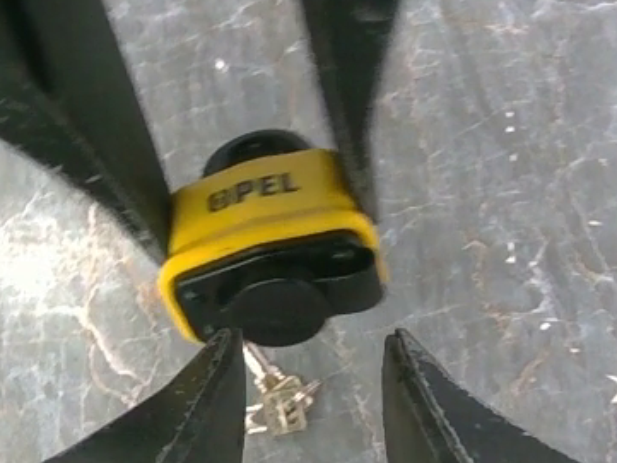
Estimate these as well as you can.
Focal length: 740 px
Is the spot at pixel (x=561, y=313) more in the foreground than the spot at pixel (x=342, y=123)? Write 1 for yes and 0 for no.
0
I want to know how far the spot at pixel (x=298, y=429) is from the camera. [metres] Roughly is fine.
approximately 0.28 meters
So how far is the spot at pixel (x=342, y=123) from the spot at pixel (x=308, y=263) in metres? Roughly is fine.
approximately 0.03 meters
